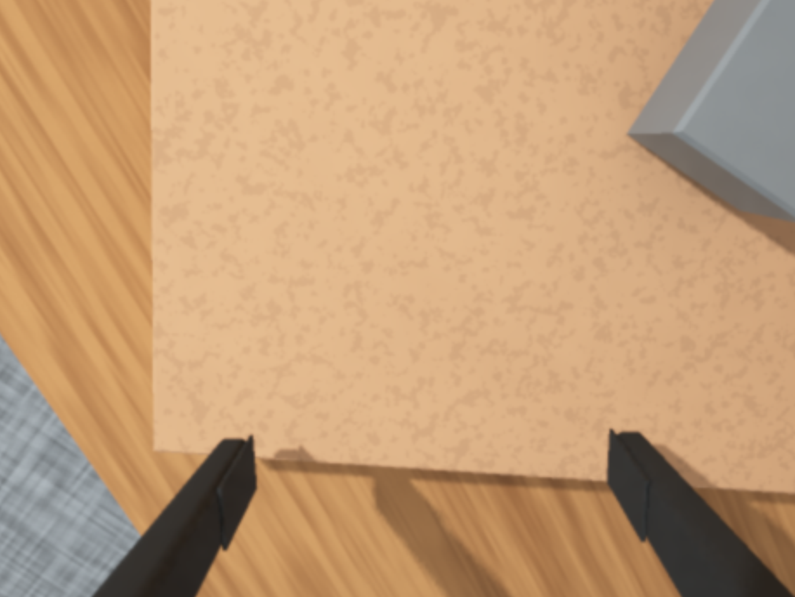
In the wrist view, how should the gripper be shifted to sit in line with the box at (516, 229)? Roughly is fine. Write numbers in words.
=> Two centimetres to the right / five centimetres up
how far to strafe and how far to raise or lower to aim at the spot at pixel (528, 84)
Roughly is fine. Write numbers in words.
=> Two centimetres to the right / eight centimetres up
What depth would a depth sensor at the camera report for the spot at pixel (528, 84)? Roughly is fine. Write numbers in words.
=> Fifteen centimetres
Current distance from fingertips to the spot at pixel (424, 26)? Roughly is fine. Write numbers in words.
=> Nine centimetres
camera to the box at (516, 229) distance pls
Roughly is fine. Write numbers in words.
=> Sixteen centimetres
